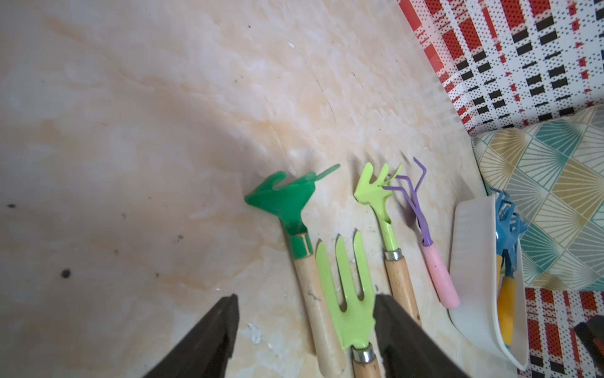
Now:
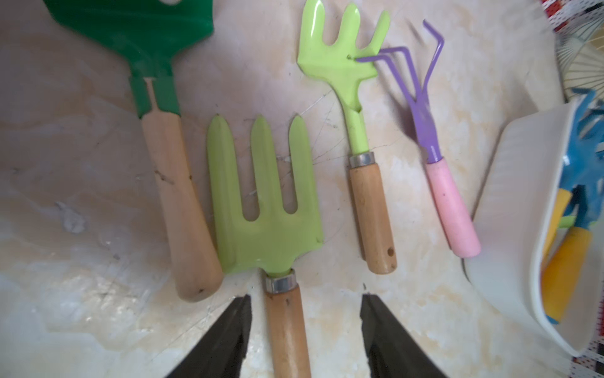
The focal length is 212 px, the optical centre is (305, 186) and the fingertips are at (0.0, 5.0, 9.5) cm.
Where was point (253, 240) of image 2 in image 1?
[346, 325]
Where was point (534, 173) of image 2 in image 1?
[481, 245]
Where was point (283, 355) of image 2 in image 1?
out of view
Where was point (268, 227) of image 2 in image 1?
[352, 313]
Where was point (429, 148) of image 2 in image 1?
[425, 238]
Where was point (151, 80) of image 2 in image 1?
[304, 235]
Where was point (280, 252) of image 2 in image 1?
[360, 331]
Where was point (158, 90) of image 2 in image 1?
[307, 241]
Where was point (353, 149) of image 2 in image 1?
[388, 247]
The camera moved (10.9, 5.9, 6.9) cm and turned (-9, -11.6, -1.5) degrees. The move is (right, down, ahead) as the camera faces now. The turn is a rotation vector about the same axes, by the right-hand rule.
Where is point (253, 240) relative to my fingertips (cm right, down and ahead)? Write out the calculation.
In image 1: (346, 325)
Lens distortion: small
With the camera's turn undone = (346, 325) rotated by (9, 11.6, 1.5) degrees = (384, 289)
Shift in x = 384 - 253 = 131 px
Pixels from centre = 384 - 305 = 79 px
Depth = (focal length * move right - pixels from centre * move ahead) / shift = (212 * 10.9 - 79 * 6.9) / 131 = (2310.8 - 545.1) / 131 = 1765.7 / 131 = 13.5 cm
Right of the camera ≈ -3.2 cm
Down from the camera ≈ 3.2 cm
Offset = (right, down, depth) - fingertips = (-3.2, 3.2, 13.5) - (0.0, 5.0, 9.5) = (-3.2, -1.8, 4.0) cm
Between the fingers? no
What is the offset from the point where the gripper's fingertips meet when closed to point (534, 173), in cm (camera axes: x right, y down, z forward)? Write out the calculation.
In image 1: (481, 245)
Lens distortion: small, but non-square pixels can throw off triangulation
Depth ≈ 21.3 cm
Right of the camera = (x - centre x) * depth / focal length = (534 - 305) * 21.3 / 212 = 23.0 cm
Down from the camera = (y - centre y) * depth / focal length = (173 - 186) * 21.3 / 212 = -1.3 cm
Offset = (right, down, depth) - fingertips = (23.0, -1.3, 21.3) - (0.0, 5.0, 9.5) = (23.0, -6.3, 11.8) cm
Between the fingers? no
